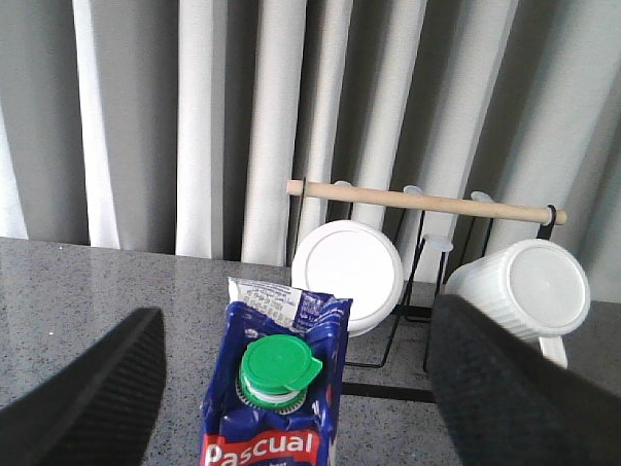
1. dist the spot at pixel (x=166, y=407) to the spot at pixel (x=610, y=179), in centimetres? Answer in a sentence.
The vector from the spot at pixel (x=166, y=407) to the spot at pixel (x=610, y=179) has a length of 56.0 cm.
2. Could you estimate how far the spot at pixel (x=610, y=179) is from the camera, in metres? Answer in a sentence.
In camera coordinates, the spot at pixel (x=610, y=179) has a depth of 0.616 m.
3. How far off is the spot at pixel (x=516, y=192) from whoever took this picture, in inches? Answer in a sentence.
The spot at pixel (x=516, y=192) lies at roughly 23.2 in from the camera.
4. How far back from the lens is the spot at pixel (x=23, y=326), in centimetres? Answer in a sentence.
The depth of the spot at pixel (x=23, y=326) is 50.6 cm.
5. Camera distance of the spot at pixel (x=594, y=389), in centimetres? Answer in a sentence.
Measured from the camera, the spot at pixel (x=594, y=389) is 7.6 cm away.
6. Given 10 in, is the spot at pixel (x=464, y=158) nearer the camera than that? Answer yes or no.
No.
